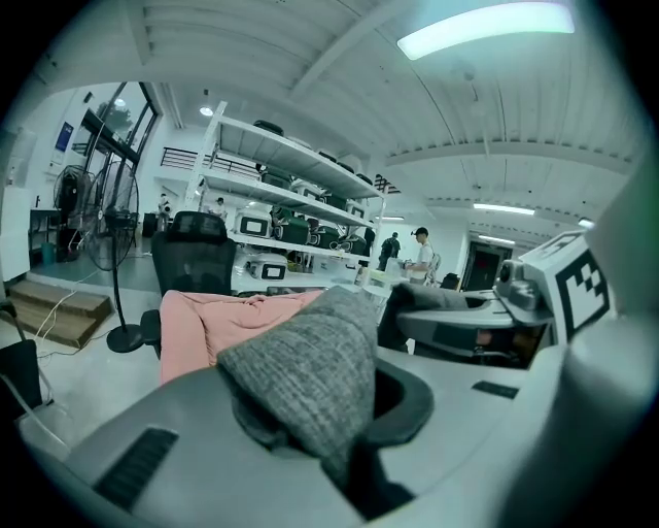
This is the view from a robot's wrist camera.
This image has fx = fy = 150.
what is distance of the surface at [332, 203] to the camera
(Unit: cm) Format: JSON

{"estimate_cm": 167.6}

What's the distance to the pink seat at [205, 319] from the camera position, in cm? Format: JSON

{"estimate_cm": 40.5}

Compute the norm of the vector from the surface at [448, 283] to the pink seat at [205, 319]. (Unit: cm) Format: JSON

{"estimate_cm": 500.6}

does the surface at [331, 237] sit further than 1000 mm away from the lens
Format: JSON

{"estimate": true}

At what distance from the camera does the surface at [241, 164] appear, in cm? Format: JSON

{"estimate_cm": 512.4}

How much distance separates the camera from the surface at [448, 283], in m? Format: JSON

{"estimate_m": 3.725}

